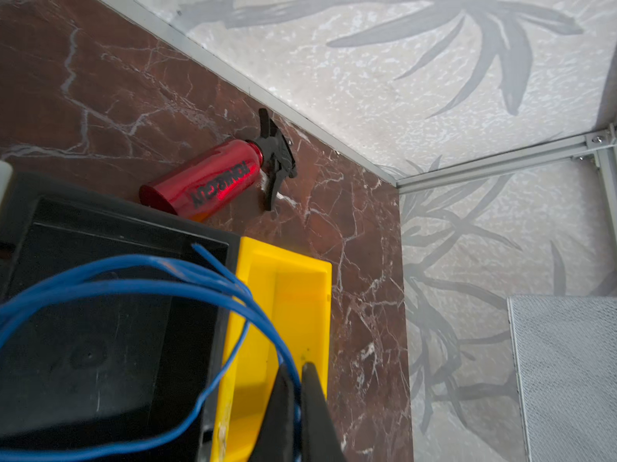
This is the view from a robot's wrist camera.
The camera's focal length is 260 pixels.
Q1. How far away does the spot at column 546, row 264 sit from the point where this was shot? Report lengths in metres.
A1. About 0.538 metres.

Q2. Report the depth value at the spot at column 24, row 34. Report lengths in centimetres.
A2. It's roughly 16.9 centimetres from the lens.

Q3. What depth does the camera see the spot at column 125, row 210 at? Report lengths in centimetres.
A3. I'd say 13.7 centimetres.

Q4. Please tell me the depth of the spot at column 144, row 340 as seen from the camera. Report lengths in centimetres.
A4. About 20.3 centimetres.

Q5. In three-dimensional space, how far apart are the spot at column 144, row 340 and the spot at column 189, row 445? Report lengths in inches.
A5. I get 3.3 inches.

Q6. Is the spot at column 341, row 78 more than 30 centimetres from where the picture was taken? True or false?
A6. true

